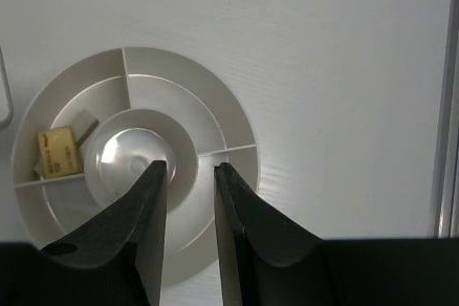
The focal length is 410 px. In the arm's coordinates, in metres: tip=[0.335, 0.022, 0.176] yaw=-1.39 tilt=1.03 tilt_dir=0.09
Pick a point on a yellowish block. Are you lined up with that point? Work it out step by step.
Yellowish block: at (60, 160)
Where the gripper would land if lowered vertically: (168, 175)
Gap right in the image ~ -0.064 m
Gap up in the image ~ 0.010 m
Image right, in the arm's axes = (cos(yaw), sin(yaw)) = (cos(-1.39), sin(-1.39)) = (0.180, -0.984)
Image up, in the arm's axes = (-sin(yaw), cos(yaw)) = (0.984, 0.180)
Move = gap right * image right + gap up * image up = -0.064 * (0.180, -0.984) + 0.010 * (0.984, 0.180) = (-0.002, 0.065) m
Target = tip + move = (0.335, 0.022) + (-0.002, 0.065) = (0.333, 0.087) m
Distance to move = sqrt((-0.002)**2 + 0.065**2) = 0.065 m
Lined up (within 0.02 m)? 0.065 >= 0.02, so no
